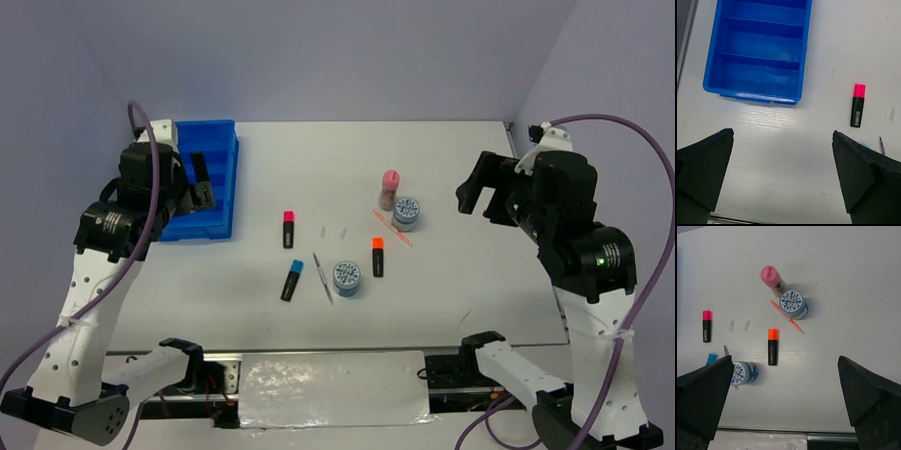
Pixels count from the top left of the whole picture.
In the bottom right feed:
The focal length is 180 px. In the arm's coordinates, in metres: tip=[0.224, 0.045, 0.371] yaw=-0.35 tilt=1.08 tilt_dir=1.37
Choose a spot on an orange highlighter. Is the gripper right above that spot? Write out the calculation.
Orange highlighter: at (772, 346)
Where the gripper would land: (827, 368)
Gap right in the picture ~ -0.148 m
Gap up in the picture ~ 0.062 m
Picture right, in the arm's axes = (cos(yaw), sin(yaw)) = (cos(-0.35), sin(-0.35)) = (0.939, -0.343)
Picture up, in the arm's axes = (-sin(yaw), cos(yaw)) = (0.343, 0.939)
Move = gap right * picture right + gap up * picture up = -0.148 * (0.939, -0.343) + 0.062 * (0.343, 0.939) = (-0.118, 0.109) m
New position = tip + move = (0.224, 0.045) + (-0.118, 0.109) = (0.106, 0.154) m
Distance to move = sqrt((-0.118)**2 + 0.109**2) = 0.161 m
Lined up (within 0.02 m)? 0.161 >= 0.02, so no
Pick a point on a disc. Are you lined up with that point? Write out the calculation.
Disc: at (743, 373)
Where the gripper would land: (827, 368)
Gap right in the picture ~ -0.204 m
Gap up in the picture ~ -0.013 m
Picture right, in the arm's axes = (cos(yaw), sin(yaw)) = (cos(-0.35), sin(-0.35)) = (0.939, -0.343)
Picture up, in the arm's axes = (-sin(yaw), cos(yaw)) = (0.343, 0.939)
Move = gap right * picture right + gap up * picture up = -0.204 * (0.939, -0.343) + (-0.013) * (0.343, 0.939) = (-0.196, 0.058) m
New position = tip + move = (0.224, 0.045) + (-0.196, 0.058) = (0.028, 0.103) m
Distance to move = sqrt((-0.196)**2 + 0.058**2) = 0.204 m
Lined up (within 0.02 m)? 0.204 >= 0.02, so no
